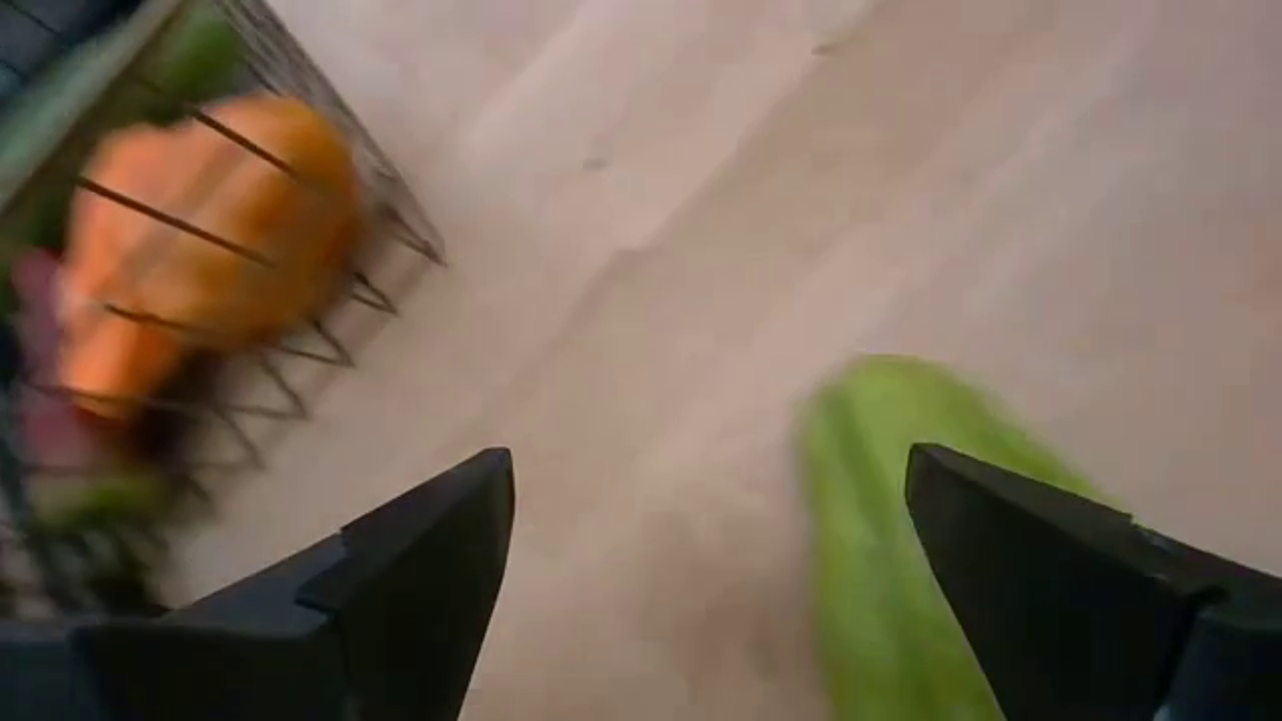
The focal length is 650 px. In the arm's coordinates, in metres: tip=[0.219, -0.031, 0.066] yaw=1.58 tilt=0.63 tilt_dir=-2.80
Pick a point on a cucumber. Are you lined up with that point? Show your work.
Cucumber: pixel (902, 667)
Spot straight below the gripper: (748, 500)
Error right in the image ≈ 0.037 m
Error up in the image ≈ -0.041 m
Image right, in the arm's axes = (cos(yaw), sin(yaw)) = (cos(1.58), sin(1.58)) = (-0.009, 1.000)
Image up, in the arm's axes = (-sin(yaw), cos(yaw)) = (-1.000, -0.009)
Move = error right × image right + error up × image up = 0.037 × (-0.009, 1.000) + (-0.041) × (-1.000, -0.009) = (0.041, 0.037) m
Target = tip + move = (0.219, -0.031) + (0.041, 0.037) = (0.260, 0.006) m
Length of the move = √(0.041² + 0.037²) = 0.055 m
Lined up (within 0.02 m)? 0.055 ≥ 0.02, so no
